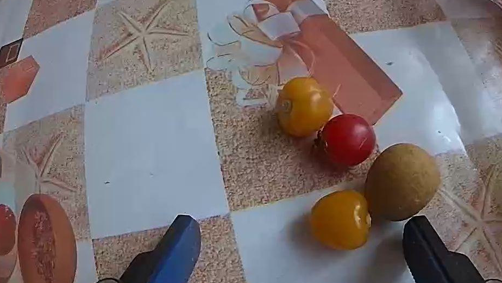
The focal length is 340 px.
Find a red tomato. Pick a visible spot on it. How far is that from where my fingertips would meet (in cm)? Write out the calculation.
Where the fingertips would meet: pixel (300, 218), depth ≈ 13.1 cm
Red tomato: pixel (347, 139), depth ≈ 11.9 cm
Ahead = object depth − fingertip depth = 11.9 − 13.1 = -1.2 cm
Right of the fingertips ≈ 1.7 cm
Down from the fingertips ≈ -3.2 cm
Straight-line distance = √(ahead² + right² + down²) = √((-1.2)² + 1.7² + (-3.2)²) = 3.8 cm
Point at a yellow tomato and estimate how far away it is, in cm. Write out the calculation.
Location: (340, 220)
Opposite edges: (309, 229), (370, 214)
Size in the image = √((370 − 309)² + (229 − 214)²) = 63 px
Actual size ≈ 2.1 cm
Distance from the camera = focal length × actual size ÷ size in the image = 340 × 2.1 ÷ 63 = 11.3 cm
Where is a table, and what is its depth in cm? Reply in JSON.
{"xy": [157, 152], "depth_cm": 13.2}
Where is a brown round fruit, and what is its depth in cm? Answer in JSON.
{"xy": [401, 182], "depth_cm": 10.7}
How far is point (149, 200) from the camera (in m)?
0.124
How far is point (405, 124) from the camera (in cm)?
13.7
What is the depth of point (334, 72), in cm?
14.6
